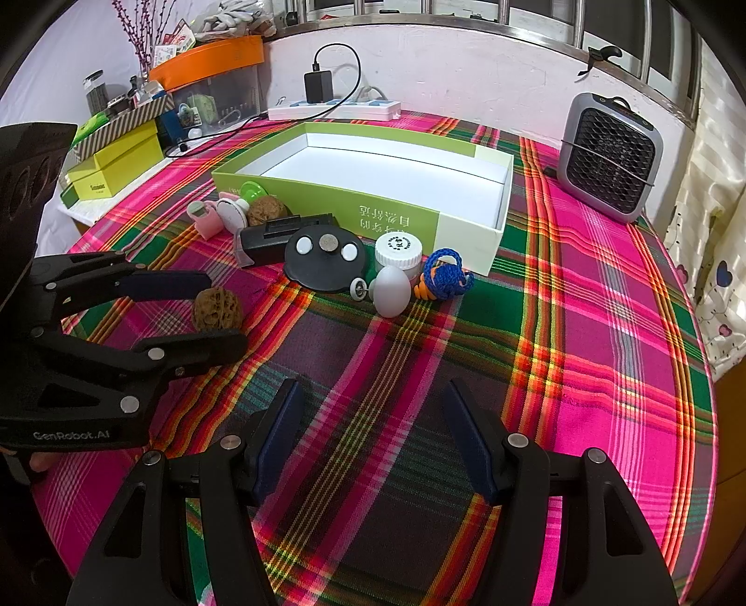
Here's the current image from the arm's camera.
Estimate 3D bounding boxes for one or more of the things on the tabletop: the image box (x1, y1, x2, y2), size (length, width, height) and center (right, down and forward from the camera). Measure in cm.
- white egg: [373, 266, 412, 318], [1.7, 1.7, 2.4], [1.0, -0.3, 14.3] cm
- blue rope bundle: [423, 248, 474, 300], [2.9, 1.6, 2.6], [4.0, -1.3, 15.0] cm
- black round plastic device: [284, 225, 367, 292], [4.4, 3.5, 2.6], [-2.7, -2.4, 16.0] cm

